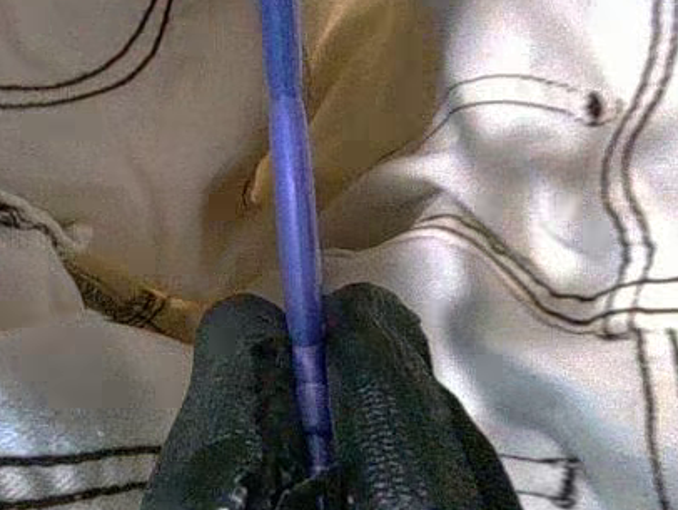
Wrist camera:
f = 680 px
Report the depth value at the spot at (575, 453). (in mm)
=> 126
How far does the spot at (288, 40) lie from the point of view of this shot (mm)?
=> 88
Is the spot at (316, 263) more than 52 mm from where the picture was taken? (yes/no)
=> yes
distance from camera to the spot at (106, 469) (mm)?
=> 90
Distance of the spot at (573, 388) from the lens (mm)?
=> 130
